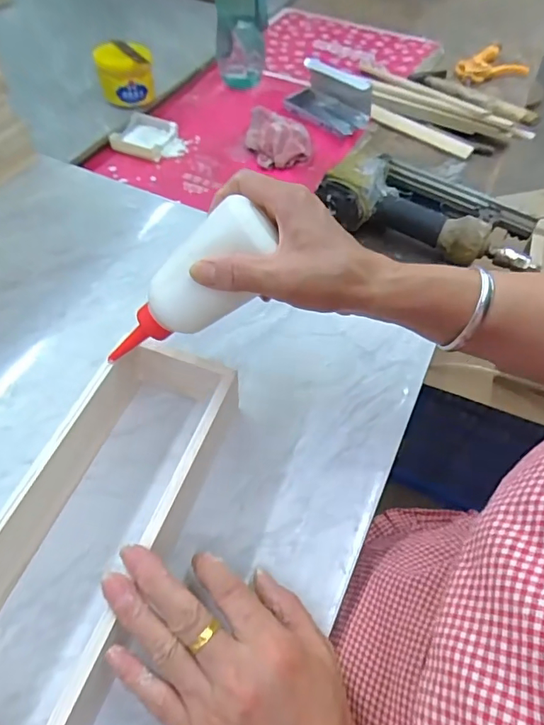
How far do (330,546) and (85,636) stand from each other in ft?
0.580

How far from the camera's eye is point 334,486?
1.263ft

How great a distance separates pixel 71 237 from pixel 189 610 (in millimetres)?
420

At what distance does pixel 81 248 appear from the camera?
0.526 metres

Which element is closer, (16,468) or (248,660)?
(248,660)

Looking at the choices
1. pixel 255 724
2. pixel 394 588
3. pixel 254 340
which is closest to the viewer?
pixel 255 724

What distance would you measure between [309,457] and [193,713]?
19.3 centimetres

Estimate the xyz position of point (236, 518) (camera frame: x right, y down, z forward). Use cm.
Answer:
(-2.7, 12.0, 36.8)

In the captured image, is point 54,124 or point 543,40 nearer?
point 54,124

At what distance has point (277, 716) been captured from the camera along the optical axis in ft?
0.815

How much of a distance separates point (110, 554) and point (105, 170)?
1.725ft

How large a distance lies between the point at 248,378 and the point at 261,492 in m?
0.107

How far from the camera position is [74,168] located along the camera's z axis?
611 millimetres

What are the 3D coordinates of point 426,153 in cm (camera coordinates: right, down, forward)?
(22.3, -30.1, 69.4)

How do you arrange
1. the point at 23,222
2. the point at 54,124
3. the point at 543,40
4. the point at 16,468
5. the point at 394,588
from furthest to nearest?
the point at 543,40 → the point at 54,124 → the point at 23,222 → the point at 16,468 → the point at 394,588

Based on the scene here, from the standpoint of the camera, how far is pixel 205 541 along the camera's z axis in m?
0.357

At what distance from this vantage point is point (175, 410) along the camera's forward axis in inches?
16.19

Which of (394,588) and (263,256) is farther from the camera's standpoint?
(394,588)

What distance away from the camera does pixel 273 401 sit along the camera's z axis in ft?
1.399

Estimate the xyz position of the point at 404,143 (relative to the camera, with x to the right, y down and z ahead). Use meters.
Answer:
(0.197, -0.325, 0.712)

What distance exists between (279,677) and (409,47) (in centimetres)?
103.2

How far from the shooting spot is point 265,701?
250 millimetres

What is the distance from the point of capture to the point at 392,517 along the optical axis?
45.4 centimetres
